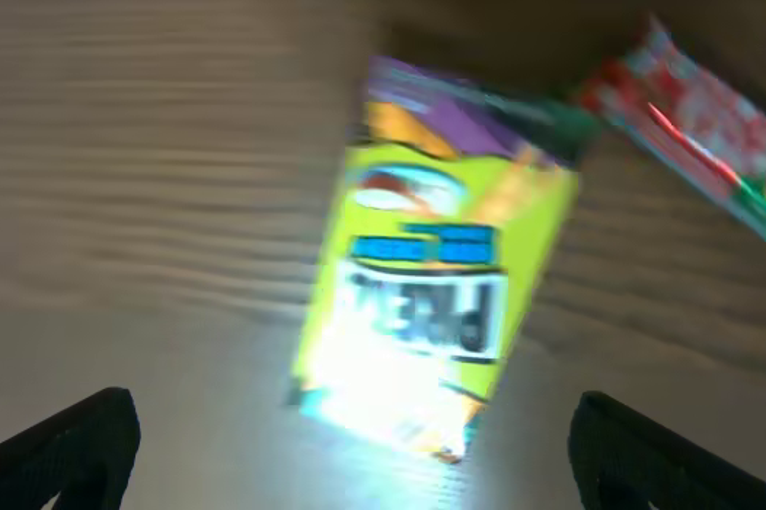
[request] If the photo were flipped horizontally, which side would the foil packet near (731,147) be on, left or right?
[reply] Left
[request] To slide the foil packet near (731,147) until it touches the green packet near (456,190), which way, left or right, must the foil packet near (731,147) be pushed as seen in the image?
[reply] Left
